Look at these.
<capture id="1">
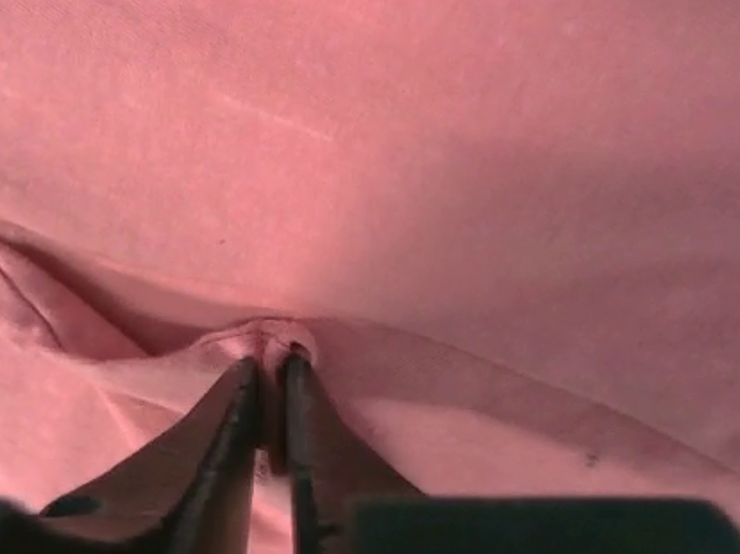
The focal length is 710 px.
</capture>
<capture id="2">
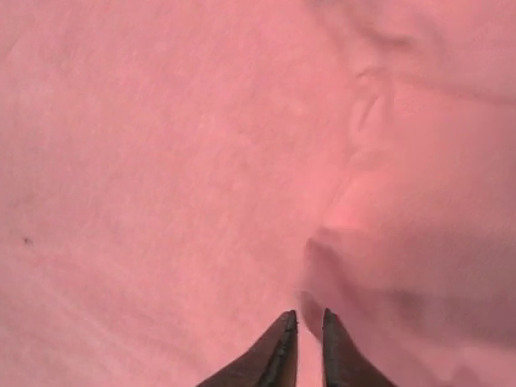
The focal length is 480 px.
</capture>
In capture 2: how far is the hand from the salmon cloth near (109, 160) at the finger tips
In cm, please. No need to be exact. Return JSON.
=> {"estimate_cm": 11}
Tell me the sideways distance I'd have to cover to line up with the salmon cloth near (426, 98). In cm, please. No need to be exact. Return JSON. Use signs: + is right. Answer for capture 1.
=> {"right_cm": 3}
